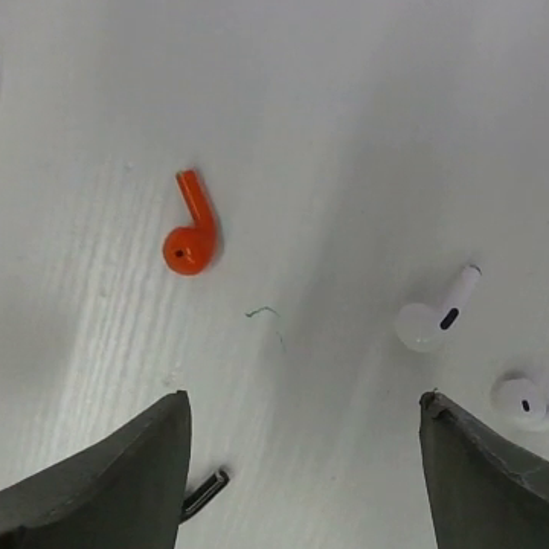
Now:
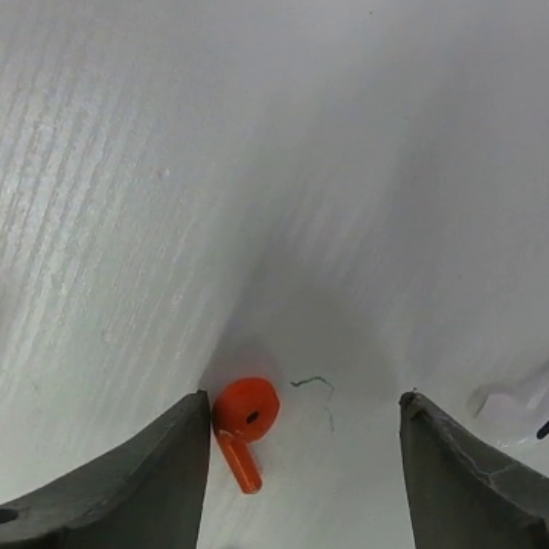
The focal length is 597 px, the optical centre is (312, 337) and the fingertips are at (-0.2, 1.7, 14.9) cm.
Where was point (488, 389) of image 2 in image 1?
[405, 300]
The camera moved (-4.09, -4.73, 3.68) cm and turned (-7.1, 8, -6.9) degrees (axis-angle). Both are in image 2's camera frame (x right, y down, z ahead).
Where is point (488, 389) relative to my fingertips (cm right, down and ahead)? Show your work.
In image 1: (405, 300)
Lens distortion: small
Corrected for the turn = (405, 300) rotated by (7.1, -8, 6.9) degrees = (330, 232)
Shift in x = 330 - 488 = -158 px
Pixels from centre = 330 - 312 = 18 px
Depth = (focal length × move right - pixels from centre × move ahead) / shift = (597 × (-4.09) - 18 × 3.68) / (-158) = (-2441.73 - 66.24) / (-158) = -2507.97 / (-158) = 15.9 cm
Right of the camera = (x - centre x) × depth / focal length = (488 - 312) × 15.9 / 597 = 4.7 cm
Down from the camera = (y - centre y) × depth / focal length = (389 - 337) × 15.9 / 597 = 1.4 cm
From the fingertips = (right, down, depth) - fingertips = (4.7, 1.4, 15.9) - (-0.2, 1.7, 14.9) = (4.9, -0.3, 1.0) cm
Between the fingers? maybe
